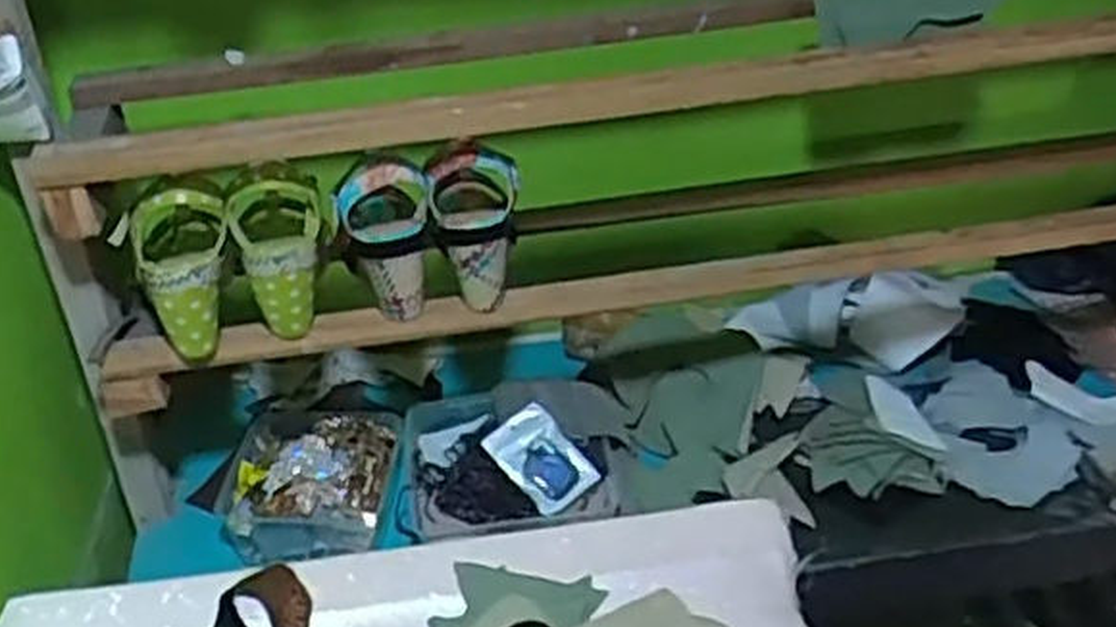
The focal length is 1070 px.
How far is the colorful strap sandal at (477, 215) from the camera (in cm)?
93.7
